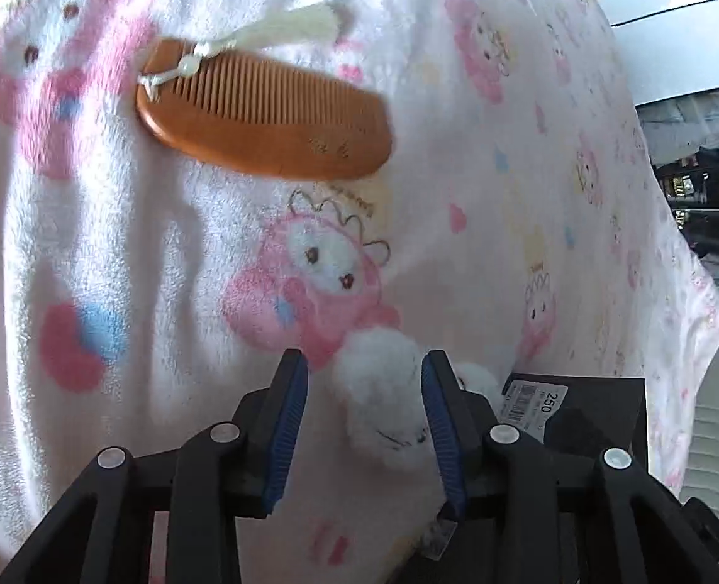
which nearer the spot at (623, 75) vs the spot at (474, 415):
the spot at (474, 415)
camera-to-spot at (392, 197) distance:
7.1 in
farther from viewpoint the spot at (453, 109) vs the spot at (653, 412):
the spot at (653, 412)
